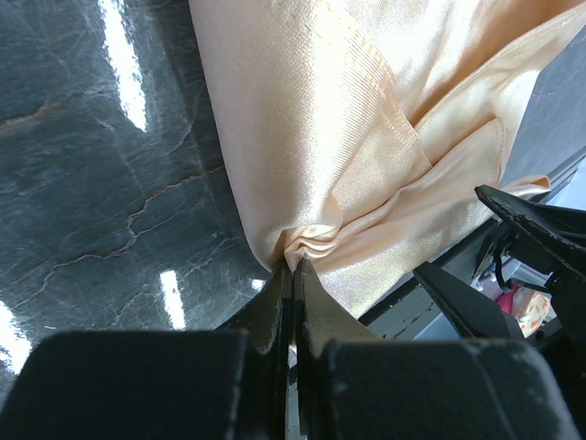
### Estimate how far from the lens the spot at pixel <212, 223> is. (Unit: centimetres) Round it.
12 cm

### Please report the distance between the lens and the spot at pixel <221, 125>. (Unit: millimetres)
102 mm

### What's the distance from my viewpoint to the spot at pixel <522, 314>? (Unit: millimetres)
802 mm

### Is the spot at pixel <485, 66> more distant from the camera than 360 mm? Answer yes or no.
No

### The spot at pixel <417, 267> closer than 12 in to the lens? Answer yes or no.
Yes

